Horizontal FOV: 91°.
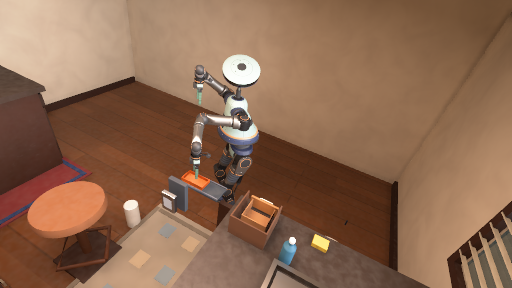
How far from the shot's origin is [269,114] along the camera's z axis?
12.814ft

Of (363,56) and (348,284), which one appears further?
(363,56)

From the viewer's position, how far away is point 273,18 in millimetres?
3203

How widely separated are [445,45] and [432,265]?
213.9 cm

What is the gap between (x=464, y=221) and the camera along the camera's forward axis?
170.3 cm

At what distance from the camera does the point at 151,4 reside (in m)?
3.895

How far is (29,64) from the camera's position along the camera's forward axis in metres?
3.225

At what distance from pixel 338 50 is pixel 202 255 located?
2.747 meters

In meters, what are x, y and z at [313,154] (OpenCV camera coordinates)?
(0.872, 0.159, 3.831)

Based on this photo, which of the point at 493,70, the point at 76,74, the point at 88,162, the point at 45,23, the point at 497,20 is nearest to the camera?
the point at 493,70

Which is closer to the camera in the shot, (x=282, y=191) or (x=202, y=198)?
(x=202, y=198)

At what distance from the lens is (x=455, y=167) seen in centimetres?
211.2

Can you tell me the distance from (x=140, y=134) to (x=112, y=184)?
3.190 ft

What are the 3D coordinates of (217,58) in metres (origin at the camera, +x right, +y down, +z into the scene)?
(-0.585, -1.299, 3.837)

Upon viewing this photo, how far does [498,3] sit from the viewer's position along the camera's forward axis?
2.286 m

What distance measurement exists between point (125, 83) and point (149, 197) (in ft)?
9.288

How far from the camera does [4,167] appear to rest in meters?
2.358

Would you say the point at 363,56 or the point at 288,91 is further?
the point at 288,91

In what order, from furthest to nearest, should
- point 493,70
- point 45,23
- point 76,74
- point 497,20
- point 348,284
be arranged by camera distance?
point 76,74 > point 45,23 > point 497,20 > point 493,70 > point 348,284

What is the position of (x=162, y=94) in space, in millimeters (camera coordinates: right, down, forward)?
(-1695, -897, 4579)

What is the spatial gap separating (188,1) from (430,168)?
3.718 metres

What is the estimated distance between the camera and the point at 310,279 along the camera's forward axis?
127.6 cm

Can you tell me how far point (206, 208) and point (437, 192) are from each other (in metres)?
2.206
